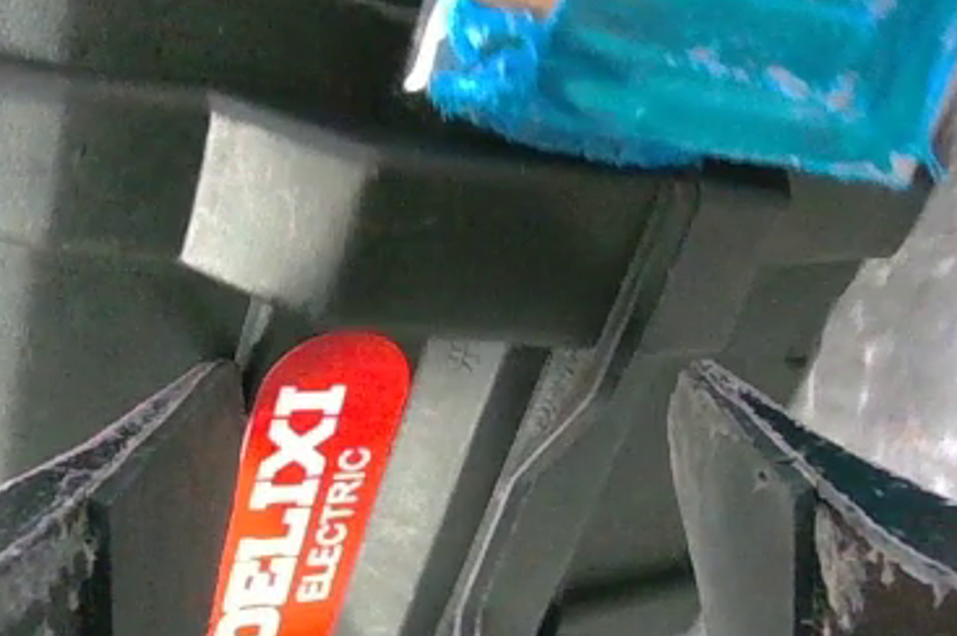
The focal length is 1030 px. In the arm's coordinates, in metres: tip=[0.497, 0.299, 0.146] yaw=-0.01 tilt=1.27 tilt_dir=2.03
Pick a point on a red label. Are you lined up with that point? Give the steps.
Red label: pixel (332, 402)
Going straight down, the gripper lands at: (527, 382)
Error right in the picture: about -0.016 m
Error up in the picture: about -0.003 m
Picture right, in the arm's axes = (cos(yaw), sin(yaw)) = (cos(-0.01), sin(-0.01)) = (1.000, -0.010)
Picture up, in the arm's axes = (-sin(yaw), cos(yaw)) = (0.010, 1.000)
Move = error right * picture right + error up * picture up = -0.016 * (1.000, -0.010) + (-0.003) * (0.010, 1.000) = (-0.016, -0.003) m
New position = tip + move = (0.497, 0.299) + (-0.016, -0.003) = (0.481, 0.296) m
Distance to move = sqrt((-0.016)^2 + (-0.003)^2) = 0.016 m
Lined up (within 0.02 m)? 0.016 < 0.02, so yes
